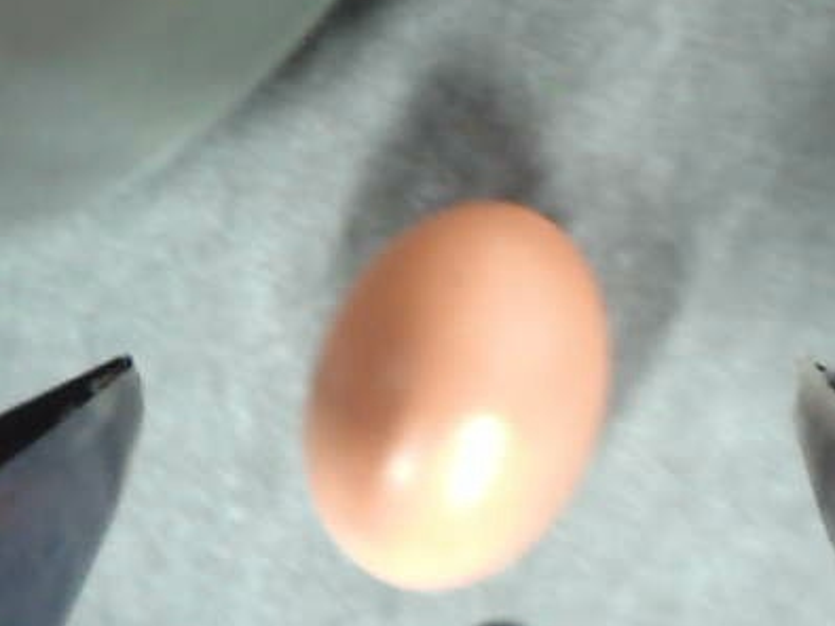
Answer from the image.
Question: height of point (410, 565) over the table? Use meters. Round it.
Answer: It's 0.03 m up.

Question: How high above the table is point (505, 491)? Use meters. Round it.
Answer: Its height is 0.03 m.

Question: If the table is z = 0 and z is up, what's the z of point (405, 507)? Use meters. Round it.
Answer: It's 0.04 m up.

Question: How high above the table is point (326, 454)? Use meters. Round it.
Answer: It's 0.03 m up.

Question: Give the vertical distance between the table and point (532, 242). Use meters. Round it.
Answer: Its height is 0.03 m.

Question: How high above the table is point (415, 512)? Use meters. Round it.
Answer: Its height is 0.04 m.

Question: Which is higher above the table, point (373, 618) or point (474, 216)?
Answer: Point (474, 216) is higher.

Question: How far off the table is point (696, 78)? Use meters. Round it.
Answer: Its height is 0.00 m.

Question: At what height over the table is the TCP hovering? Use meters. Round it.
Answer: The tips are 0.03 m up.

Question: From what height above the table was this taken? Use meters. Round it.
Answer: It's 0.16 m up.

